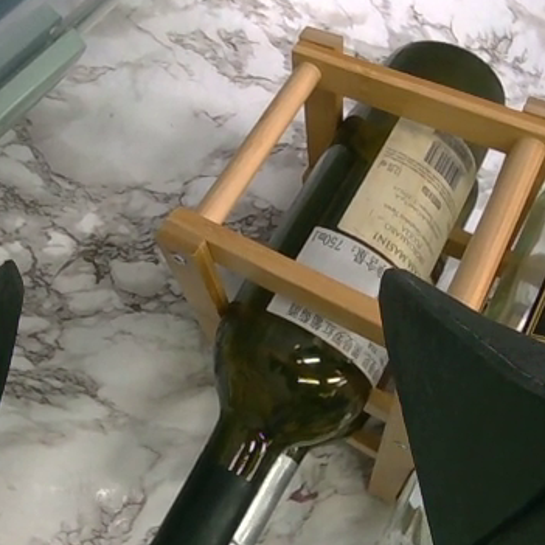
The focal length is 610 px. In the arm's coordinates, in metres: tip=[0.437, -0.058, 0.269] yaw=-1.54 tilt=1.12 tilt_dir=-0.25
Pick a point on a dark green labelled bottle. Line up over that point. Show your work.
Dark green labelled bottle: at (379, 205)
Going straight down, the gripper lands at: (5, 299)
Error right in the image: about 0.122 m
Error up in the image: about 0.038 m
Image right, in the arm's axes = (cos(yaw), sin(yaw)) = (cos(-1.54), sin(-1.54)) = (0.031, -1.000)
Image up, in the arm's axes = (-sin(yaw), cos(yaw)) = (1.000, 0.031)
Move = error right * image right + error up * image up = 0.122 * (0.031, -1.000) + 0.038 * (1.000, 0.031) = (0.042, -0.121) m
Target = tip + move = (0.437, -0.058) + (0.042, -0.121) = (0.479, -0.179) m
Distance to move = sqrt(0.042^2 + (-0.121)^2) = 0.128 m
Lined up before moving (within 0.02 m)? 0.128 >= 0.02, so no
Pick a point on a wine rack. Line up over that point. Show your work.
Wine rack: at (196, 242)
Going straight down, the gripper lands at: (5, 299)
Error right in the image: about 0.040 m
Error up in the image: about 0.019 m
Image right, in the arm's axes = (cos(yaw), sin(yaw)) = (cos(-1.54), sin(-1.54)) = (0.031, -1.000)
Image up, in the arm's axes = (-sin(yaw), cos(yaw)) = (1.000, 0.031)
Move = error right * image right + error up * image up = 0.040 * (0.031, -1.000) + 0.019 * (1.000, 0.031) = (0.020, -0.039) m
Target = tip + move = (0.437, -0.058) + (0.020, -0.039) = (0.457, -0.097) m
Distance to move = sqrt(0.020^2 + (-0.039)^2) = 0.044 m
Lined up before moving (within 0.02 m)? 0.044 >= 0.02, so no
